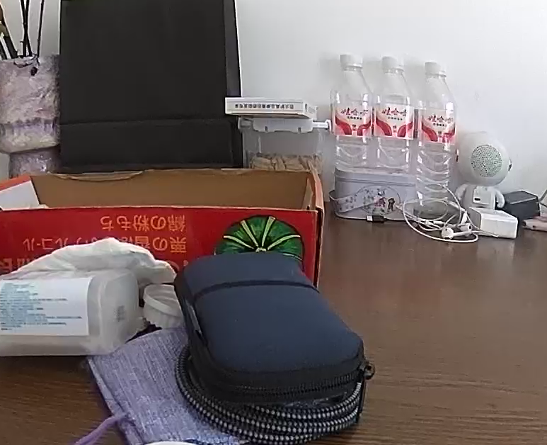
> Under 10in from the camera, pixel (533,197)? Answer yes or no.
no
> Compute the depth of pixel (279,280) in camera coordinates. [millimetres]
Close to 266mm.
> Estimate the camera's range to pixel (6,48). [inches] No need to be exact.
Its depth is about 28in.
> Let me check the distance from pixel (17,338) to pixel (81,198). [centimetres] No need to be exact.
Just about 35cm.
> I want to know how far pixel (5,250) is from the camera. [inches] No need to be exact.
14in or so.
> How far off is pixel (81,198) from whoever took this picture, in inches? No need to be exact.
23in, roughly.
